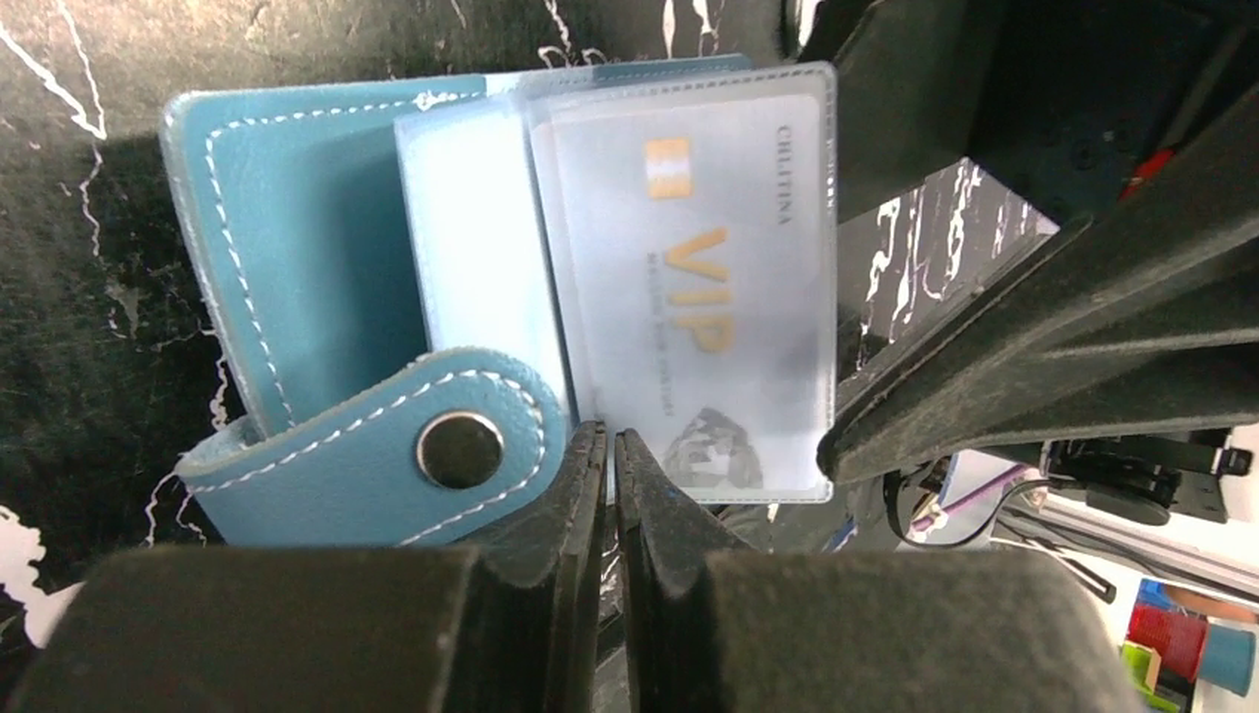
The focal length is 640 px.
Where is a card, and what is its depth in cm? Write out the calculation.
Position in the image: (683, 167)
Edges: (555, 287), (834, 282)
Span in the image = √((834 − 555)² + (287 − 282)²) = 279 px
Actual span ≈ 5.5 cm
Depth = focal length × actual span / span in the image = 640 × 5.5 / 279 = 12.6 cm
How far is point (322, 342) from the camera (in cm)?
9.8
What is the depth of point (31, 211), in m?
0.086
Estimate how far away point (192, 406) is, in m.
0.105
